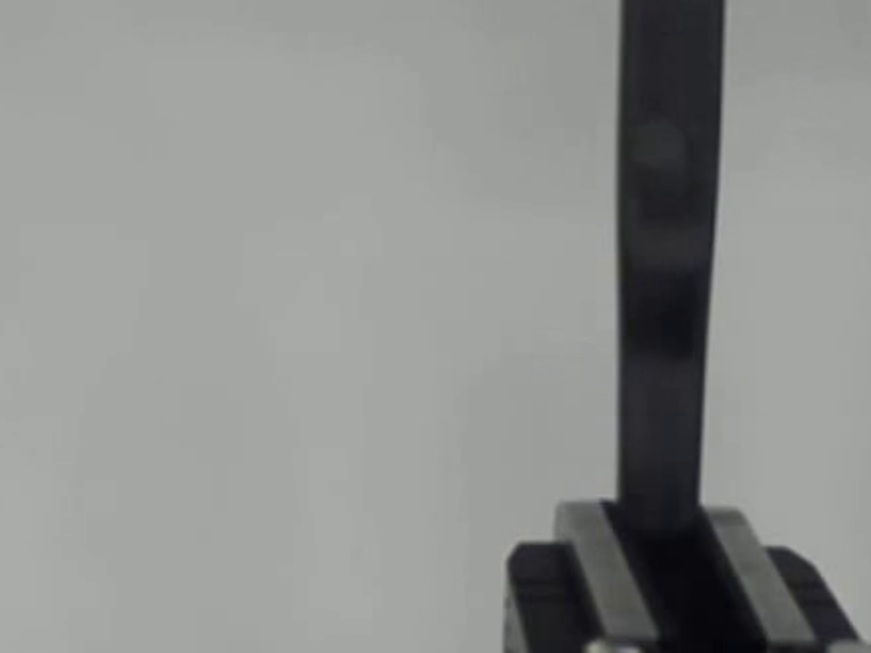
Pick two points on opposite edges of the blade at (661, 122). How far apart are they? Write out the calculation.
True span ~ 1.1 cm
Opposite edges: (618, 121), (717, 124)
Span in the image = sqrt((717 - 618)**2 + (124 - 121)**2) = 99 px
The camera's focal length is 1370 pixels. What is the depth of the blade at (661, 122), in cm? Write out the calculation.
Distance = focal length * true span / span in the image = 1370 * 1.1 / 99 = 15.2 cm
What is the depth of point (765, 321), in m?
0.234
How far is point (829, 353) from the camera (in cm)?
23.2
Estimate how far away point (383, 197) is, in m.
0.249
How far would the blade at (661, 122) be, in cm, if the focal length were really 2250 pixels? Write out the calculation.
Distance = focal length * true span / span in the image = 2250 * 1.1 / 99 = 25.0 cm
